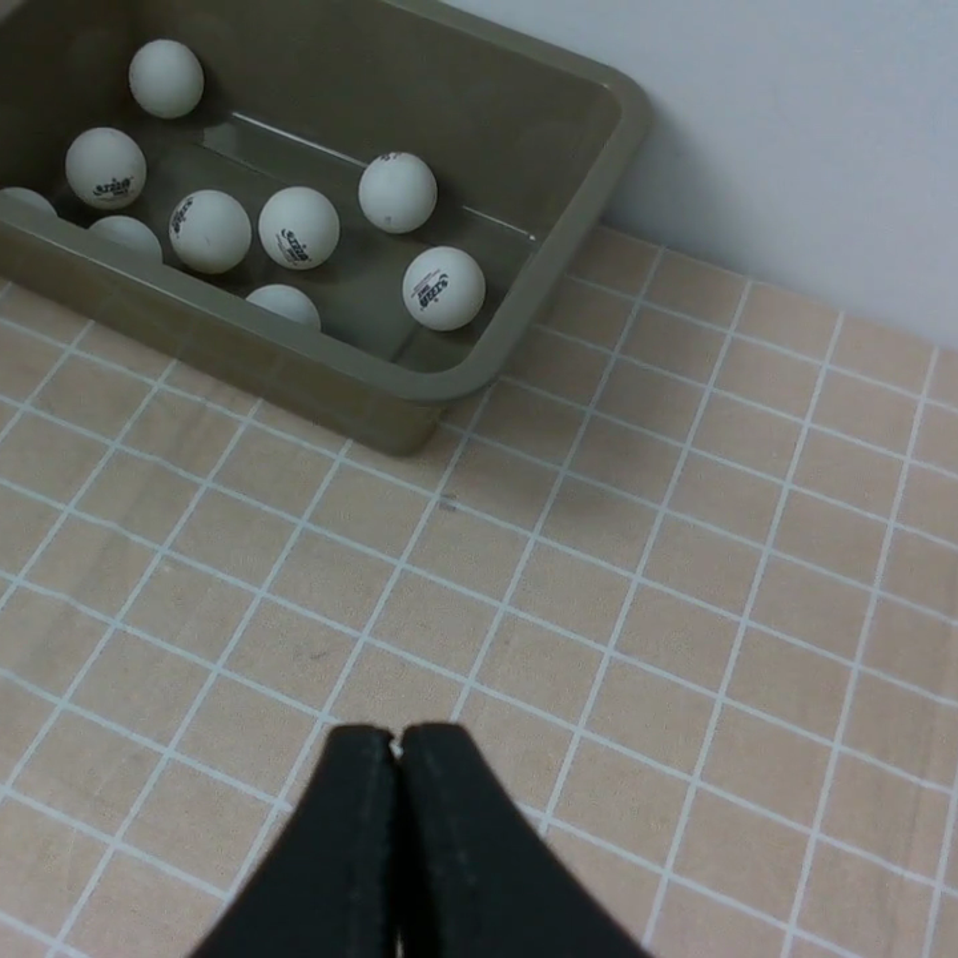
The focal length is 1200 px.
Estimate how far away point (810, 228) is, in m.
0.597
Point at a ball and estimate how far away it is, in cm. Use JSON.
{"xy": [298, 214], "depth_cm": 58.4}
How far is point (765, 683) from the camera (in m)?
0.501
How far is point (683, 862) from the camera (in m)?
0.459
